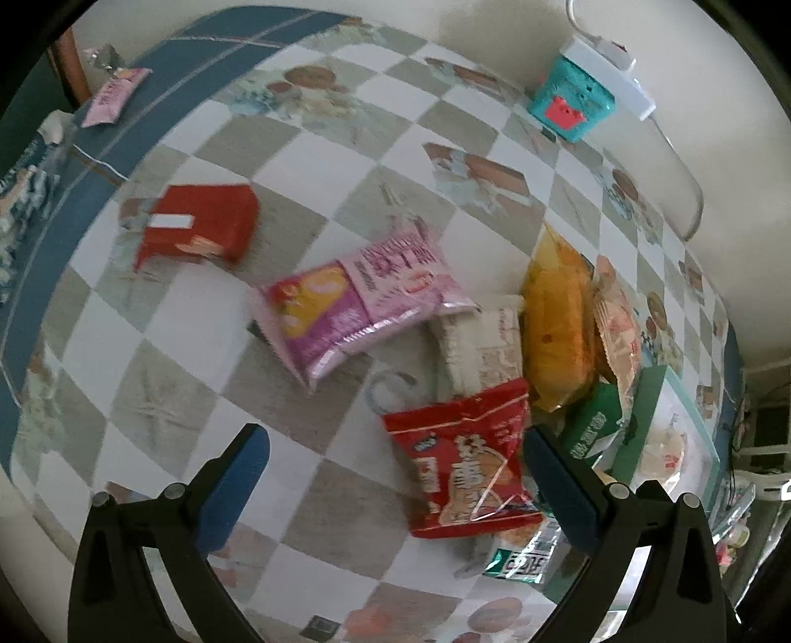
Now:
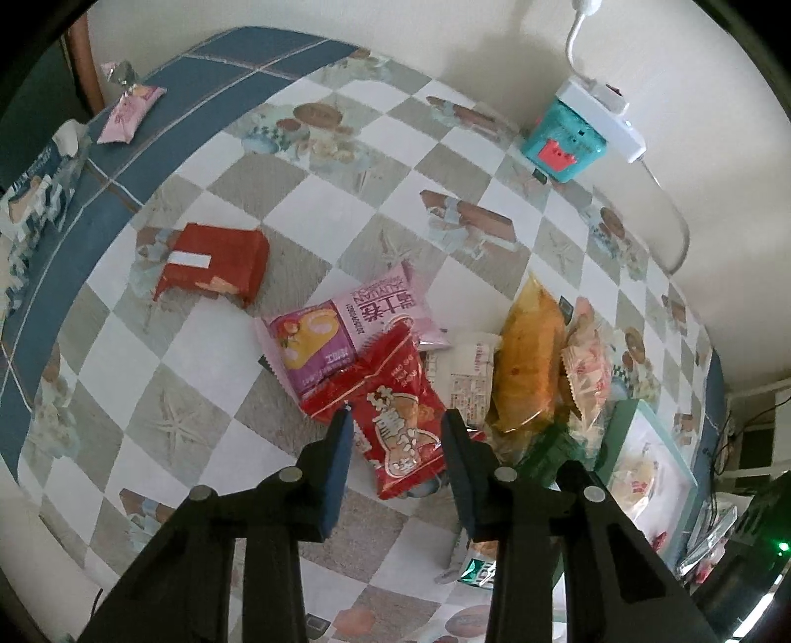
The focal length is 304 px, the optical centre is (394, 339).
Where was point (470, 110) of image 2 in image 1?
[471, 70]
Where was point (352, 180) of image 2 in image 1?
[348, 134]
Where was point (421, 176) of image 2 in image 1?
[423, 129]
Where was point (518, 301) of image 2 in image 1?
[537, 257]
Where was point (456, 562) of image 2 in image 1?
[480, 553]
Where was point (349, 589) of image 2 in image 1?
[359, 588]
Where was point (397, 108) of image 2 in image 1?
[394, 67]
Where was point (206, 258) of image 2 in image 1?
[188, 218]
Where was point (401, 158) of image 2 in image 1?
[401, 112]
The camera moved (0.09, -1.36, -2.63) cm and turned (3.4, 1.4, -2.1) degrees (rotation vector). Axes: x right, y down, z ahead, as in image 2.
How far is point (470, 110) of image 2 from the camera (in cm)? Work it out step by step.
Match in image 1: (471, 70)
Lens distortion: too large to triangulate
Depth ~ 29.5 cm
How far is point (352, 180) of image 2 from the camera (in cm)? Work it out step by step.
Match in image 1: (348, 134)
Lens distortion: too large to triangulate
Depth ~ 22.6 cm
